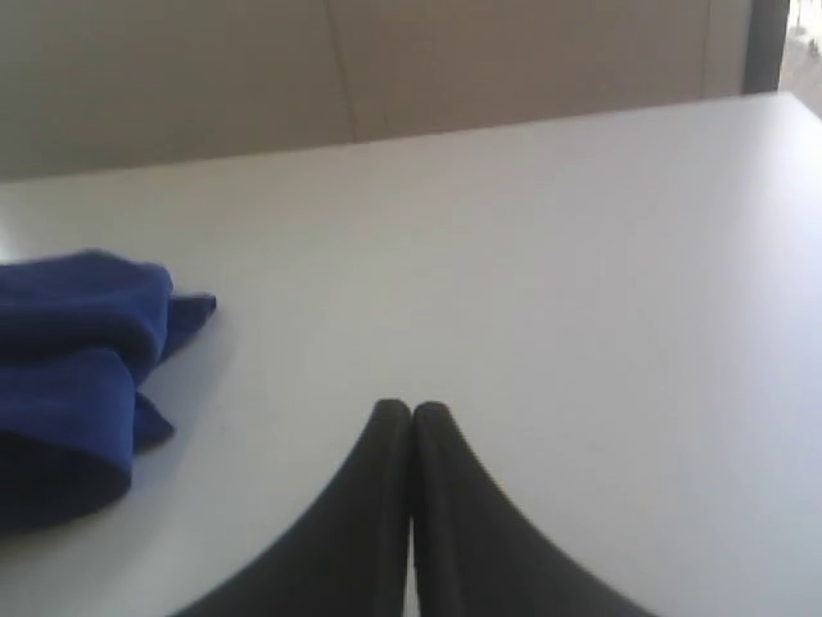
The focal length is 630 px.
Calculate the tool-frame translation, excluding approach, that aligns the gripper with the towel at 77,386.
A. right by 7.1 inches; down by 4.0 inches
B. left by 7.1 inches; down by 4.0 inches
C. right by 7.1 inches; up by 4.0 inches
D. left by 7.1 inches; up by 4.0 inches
B
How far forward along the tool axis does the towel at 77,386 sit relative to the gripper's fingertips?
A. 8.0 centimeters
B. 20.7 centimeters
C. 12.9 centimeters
B
